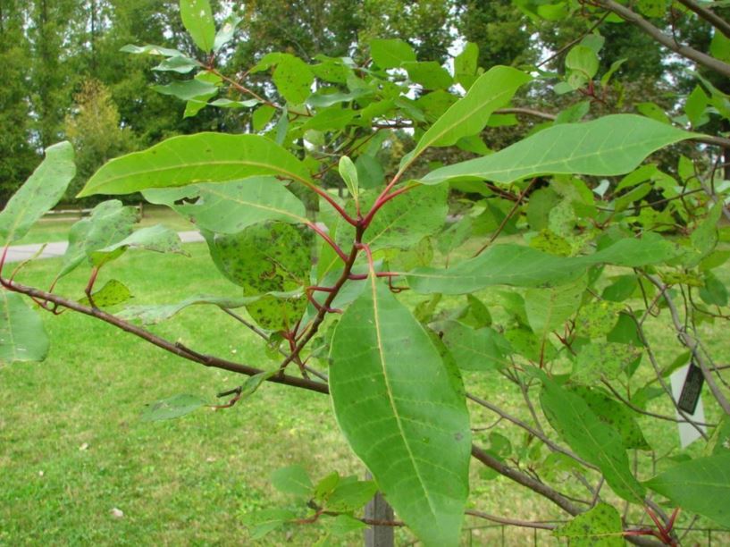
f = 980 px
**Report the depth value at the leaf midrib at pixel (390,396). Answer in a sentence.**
The scene depth at the leaf midrib at pixel (390,396) is 42.7 centimeters.

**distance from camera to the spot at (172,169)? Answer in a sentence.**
From the viewpoint of this photo, the spot at (172,169) is 43.0 centimeters away.

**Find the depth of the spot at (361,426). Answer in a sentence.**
From the lens, the spot at (361,426) is about 41.8 centimeters away.

